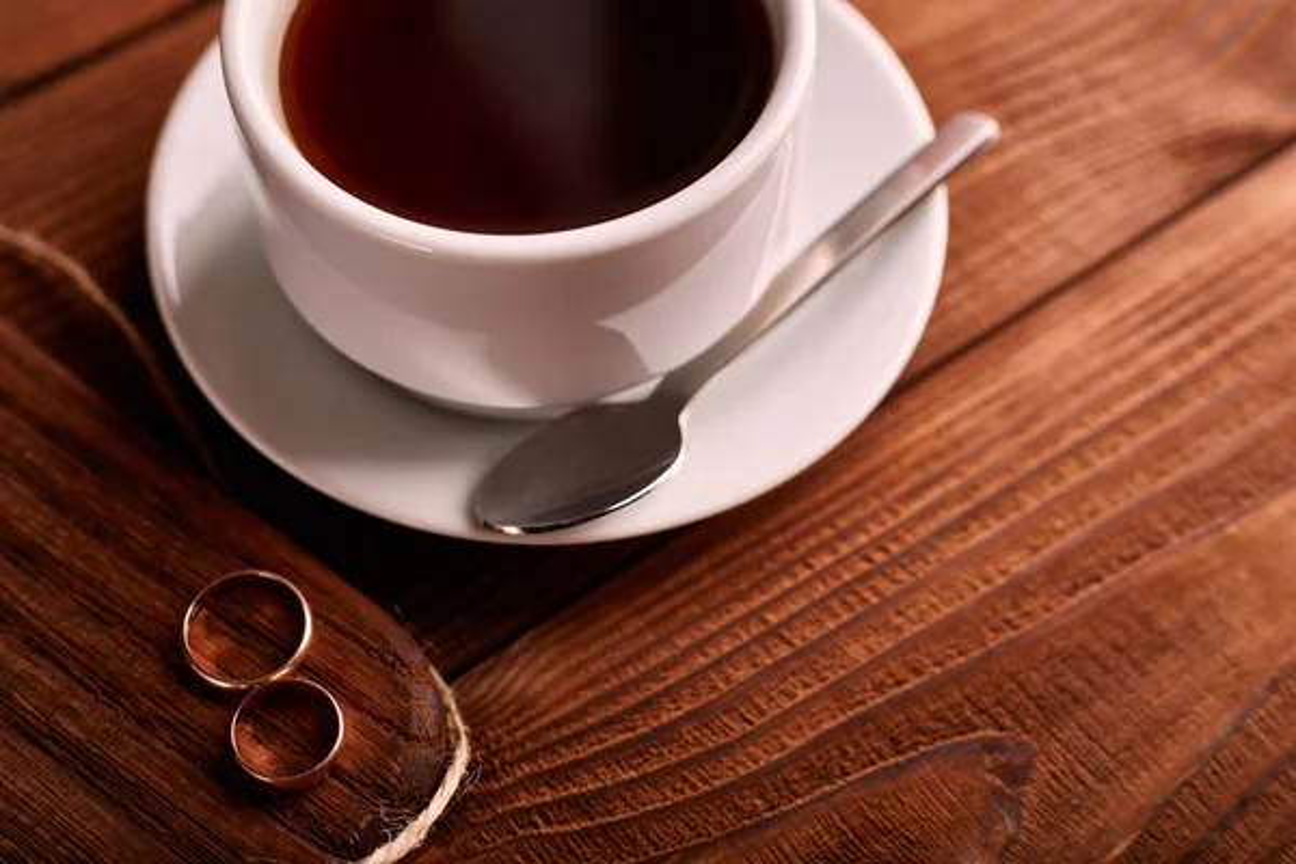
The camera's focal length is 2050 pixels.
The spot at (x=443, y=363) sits 0.351 metres from the camera.
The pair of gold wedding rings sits 0.352 metres from the camera.
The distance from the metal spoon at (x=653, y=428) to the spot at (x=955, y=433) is 0.064 metres.
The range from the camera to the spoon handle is 0.384 metres.
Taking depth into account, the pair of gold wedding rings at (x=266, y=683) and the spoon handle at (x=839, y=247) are 0.132 metres apart.
